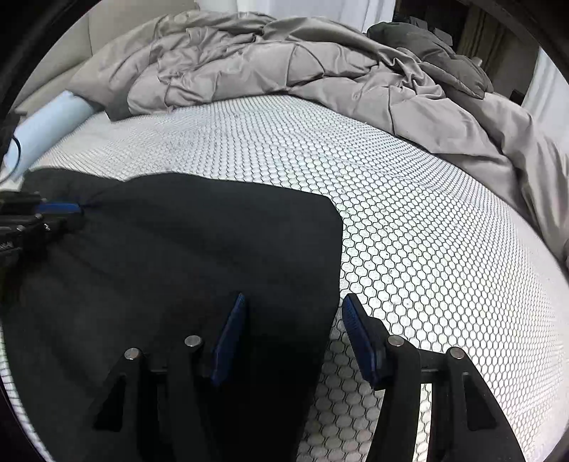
Point to the crumpled grey duvet, then give the depth in centimeters. Answer "absent" if you can't see it.

(285,60), 38.0 cm

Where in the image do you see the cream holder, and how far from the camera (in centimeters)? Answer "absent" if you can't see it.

absent

For this image, determine the depth of the surface at (287,121).

Roughly 31.6 cm.

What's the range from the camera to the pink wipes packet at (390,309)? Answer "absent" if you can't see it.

absent

Which of the surface at (200,242) and the surface at (317,165) is at the front, depth-wise?

That's the surface at (200,242).

